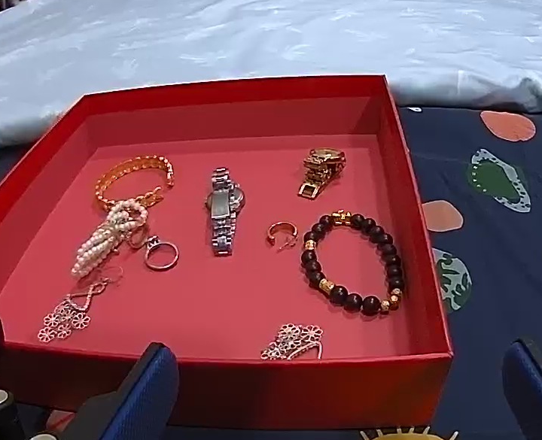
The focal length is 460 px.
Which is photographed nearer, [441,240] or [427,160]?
[441,240]

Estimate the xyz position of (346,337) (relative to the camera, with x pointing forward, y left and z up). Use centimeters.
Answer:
(20.4, -3.3, -5.3)

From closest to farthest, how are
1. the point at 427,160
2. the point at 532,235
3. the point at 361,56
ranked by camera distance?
the point at 532,235, the point at 427,160, the point at 361,56

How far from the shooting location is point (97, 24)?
58.3 cm

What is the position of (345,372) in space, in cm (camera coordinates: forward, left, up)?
(14.0, -2.3, -4.8)

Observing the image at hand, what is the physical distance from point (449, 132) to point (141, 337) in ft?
0.861

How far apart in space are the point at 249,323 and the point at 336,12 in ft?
1.467

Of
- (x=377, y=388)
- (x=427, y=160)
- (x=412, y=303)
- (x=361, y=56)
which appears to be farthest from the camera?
(x=361, y=56)

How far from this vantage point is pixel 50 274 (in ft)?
0.850

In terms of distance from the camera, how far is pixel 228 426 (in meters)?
0.173

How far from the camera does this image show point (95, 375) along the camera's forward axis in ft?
0.514

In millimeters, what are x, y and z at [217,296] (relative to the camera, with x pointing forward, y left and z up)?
(234, 28, -39)

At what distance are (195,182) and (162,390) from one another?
22.5cm

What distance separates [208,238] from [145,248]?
0.125 ft

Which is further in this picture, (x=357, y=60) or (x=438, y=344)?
(x=357, y=60)

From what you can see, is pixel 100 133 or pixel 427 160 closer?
pixel 427 160

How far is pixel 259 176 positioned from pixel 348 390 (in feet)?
0.630

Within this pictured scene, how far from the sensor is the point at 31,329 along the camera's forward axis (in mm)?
224

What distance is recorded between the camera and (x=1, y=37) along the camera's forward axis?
643 mm

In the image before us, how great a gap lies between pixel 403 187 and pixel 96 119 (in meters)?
0.255

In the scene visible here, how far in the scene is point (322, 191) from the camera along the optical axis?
0.966 ft

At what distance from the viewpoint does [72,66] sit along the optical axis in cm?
45.7

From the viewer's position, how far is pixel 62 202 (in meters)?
0.316
